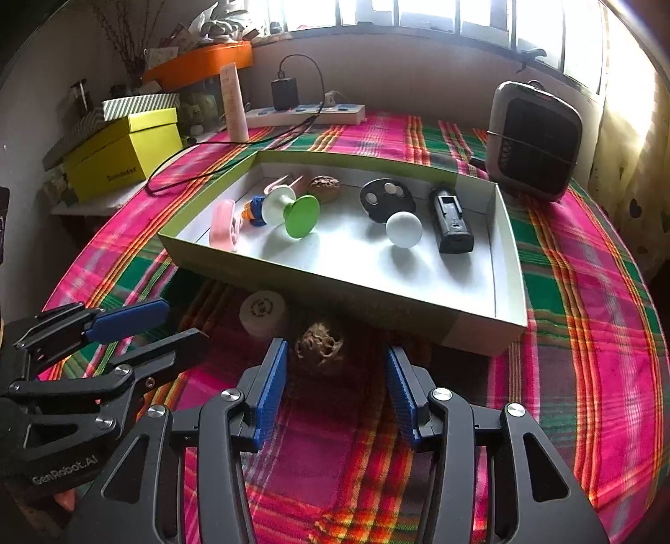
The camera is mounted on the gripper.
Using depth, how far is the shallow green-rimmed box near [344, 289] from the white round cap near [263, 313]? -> Approx. 4.5 centimeters
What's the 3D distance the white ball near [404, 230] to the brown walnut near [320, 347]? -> Approx. 10.1 centimeters
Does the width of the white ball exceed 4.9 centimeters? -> No
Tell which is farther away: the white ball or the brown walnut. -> The white ball
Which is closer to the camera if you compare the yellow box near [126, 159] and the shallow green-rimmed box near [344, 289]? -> The shallow green-rimmed box
